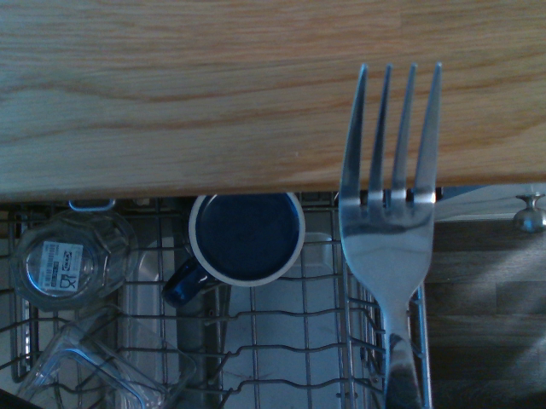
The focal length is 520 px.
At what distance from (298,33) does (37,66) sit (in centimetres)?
10.7

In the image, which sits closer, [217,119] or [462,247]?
[217,119]

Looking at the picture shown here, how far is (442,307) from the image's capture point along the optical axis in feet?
2.937

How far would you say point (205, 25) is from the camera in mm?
211

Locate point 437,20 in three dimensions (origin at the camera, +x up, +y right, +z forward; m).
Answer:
(0.073, 0.065, 0.205)

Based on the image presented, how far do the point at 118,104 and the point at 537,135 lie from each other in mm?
165

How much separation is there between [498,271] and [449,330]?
0.131m

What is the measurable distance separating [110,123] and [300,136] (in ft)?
0.253

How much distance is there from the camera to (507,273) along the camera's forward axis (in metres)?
0.889

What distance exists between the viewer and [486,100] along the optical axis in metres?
0.201

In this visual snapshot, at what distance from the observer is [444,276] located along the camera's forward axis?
0.897 metres

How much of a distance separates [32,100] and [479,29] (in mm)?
180

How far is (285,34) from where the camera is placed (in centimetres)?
20.8

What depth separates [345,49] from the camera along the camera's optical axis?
0.677 feet

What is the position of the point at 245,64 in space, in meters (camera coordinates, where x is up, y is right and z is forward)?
(0.057, -0.011, 0.208)

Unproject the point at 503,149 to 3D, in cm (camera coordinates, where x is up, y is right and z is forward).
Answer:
(2.2, 8.8, 20.0)

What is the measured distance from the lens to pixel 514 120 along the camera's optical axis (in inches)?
7.89

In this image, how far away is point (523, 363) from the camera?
0.878m

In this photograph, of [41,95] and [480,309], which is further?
[480,309]

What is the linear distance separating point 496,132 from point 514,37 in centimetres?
3.8

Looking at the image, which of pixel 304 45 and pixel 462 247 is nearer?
pixel 304 45
